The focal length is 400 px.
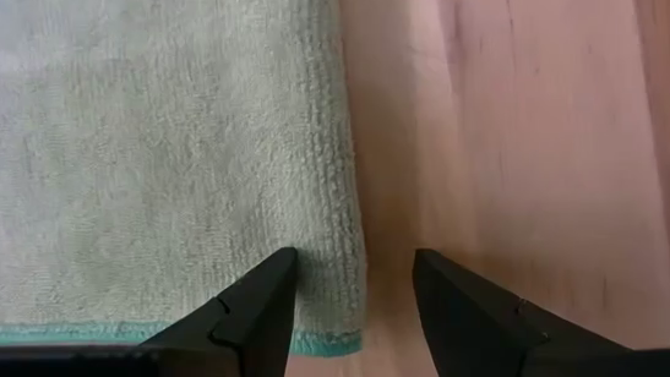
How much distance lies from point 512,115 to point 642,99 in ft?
0.095

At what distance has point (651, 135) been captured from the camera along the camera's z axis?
96mm

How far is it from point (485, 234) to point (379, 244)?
0.028 meters

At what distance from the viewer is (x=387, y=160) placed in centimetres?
10.7

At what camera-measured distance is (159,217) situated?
0.387ft

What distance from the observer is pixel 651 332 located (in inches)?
3.89

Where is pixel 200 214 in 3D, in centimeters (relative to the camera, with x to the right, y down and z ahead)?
(-4.0, 0.8, 11.5)

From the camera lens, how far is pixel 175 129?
11.5 centimetres

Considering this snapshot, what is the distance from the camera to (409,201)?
0.107m

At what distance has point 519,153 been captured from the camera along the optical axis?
0.332 ft

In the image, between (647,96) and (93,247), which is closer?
(647,96)

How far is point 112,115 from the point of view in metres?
0.119

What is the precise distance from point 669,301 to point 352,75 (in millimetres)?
97

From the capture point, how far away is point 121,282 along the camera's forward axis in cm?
12.1

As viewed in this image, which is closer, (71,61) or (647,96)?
(647,96)

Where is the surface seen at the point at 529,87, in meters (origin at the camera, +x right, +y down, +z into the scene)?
(0.048, -0.025, 0.100)

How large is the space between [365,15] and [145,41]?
65 mm

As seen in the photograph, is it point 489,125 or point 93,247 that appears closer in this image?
point 489,125

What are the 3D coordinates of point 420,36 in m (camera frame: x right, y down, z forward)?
(0.022, -0.039, 0.103)

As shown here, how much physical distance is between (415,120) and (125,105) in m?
0.086
